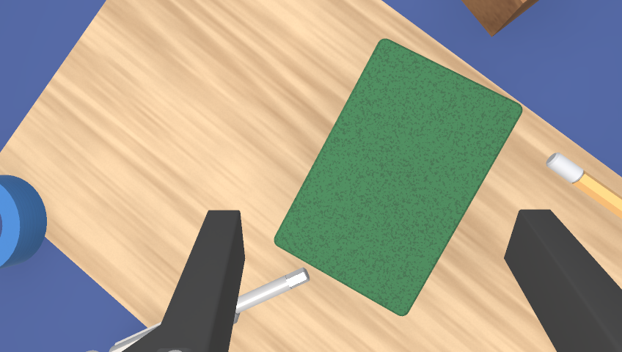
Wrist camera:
[INFO] the sponge located at (396, 175) depth from viewpoint: 18.1 cm
[INFO] the point at (620, 12) depth (from camera): 20.2 cm
[INFO] the point at (50, 321) depth value: 24.4 cm
[INFO] the point at (155, 140) camera range: 23.3 cm
[INFO] range delta the point at (0, 177) minus the point at (375, 248): 4.9 cm
